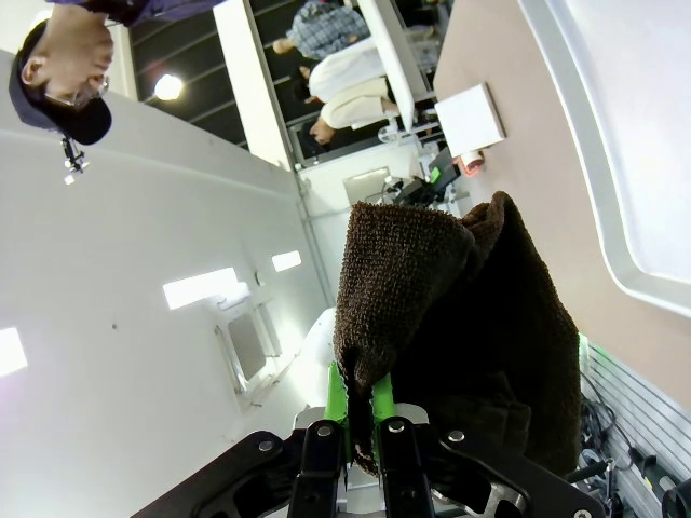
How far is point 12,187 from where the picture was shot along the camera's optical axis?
135.0 centimetres

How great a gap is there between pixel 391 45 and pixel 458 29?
4.138 ft

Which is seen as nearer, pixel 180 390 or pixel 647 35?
pixel 647 35

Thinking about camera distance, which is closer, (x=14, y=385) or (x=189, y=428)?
(x=14, y=385)

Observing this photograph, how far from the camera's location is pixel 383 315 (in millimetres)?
119

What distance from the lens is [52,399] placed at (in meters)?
1.300

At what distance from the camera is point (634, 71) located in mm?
226

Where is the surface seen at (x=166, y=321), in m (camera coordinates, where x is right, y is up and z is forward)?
(-1.151, -0.356, 2.353)

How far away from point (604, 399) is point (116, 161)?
276.6cm

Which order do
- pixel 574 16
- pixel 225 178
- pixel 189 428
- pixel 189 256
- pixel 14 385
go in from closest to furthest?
pixel 574 16 → pixel 14 385 → pixel 189 428 → pixel 189 256 → pixel 225 178

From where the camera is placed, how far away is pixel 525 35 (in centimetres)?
39.5

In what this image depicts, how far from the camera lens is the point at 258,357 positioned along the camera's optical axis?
3.428m

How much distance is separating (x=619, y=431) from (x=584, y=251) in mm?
535

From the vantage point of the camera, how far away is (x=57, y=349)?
142.9 centimetres

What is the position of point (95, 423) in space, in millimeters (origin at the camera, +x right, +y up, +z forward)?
(-1183, -748, 1499)

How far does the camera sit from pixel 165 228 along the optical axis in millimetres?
2632

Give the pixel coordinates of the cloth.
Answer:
(452,324)

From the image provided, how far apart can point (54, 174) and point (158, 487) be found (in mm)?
1770
